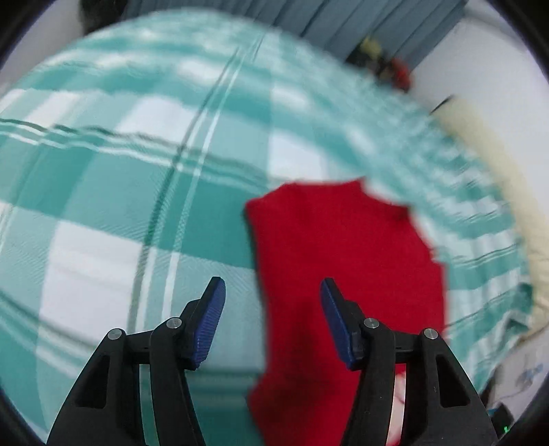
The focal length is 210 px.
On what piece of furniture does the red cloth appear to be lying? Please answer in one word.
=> Bed
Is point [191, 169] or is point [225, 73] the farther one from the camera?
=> I'd go with point [225, 73].
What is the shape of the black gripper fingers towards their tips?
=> Tapered and angled
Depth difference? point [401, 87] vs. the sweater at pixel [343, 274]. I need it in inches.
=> My estimate is 51.4 inches.
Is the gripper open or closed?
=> The gripper is open.
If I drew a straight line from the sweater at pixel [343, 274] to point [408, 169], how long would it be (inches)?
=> About 19.7 inches.
